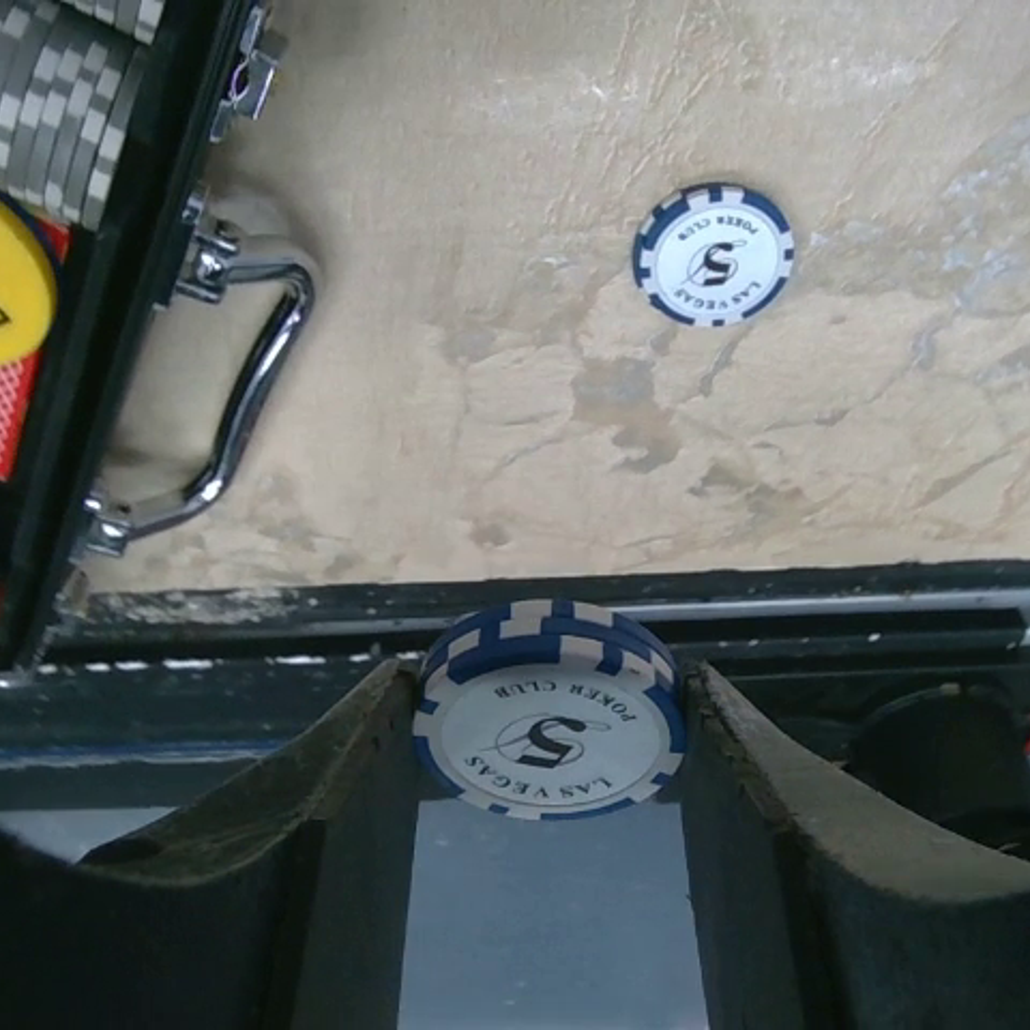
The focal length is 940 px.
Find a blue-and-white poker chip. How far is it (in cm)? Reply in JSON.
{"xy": [717, 241], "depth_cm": 23.9}
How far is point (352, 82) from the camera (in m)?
0.21
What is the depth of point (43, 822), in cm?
45.5
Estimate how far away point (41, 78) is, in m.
0.17
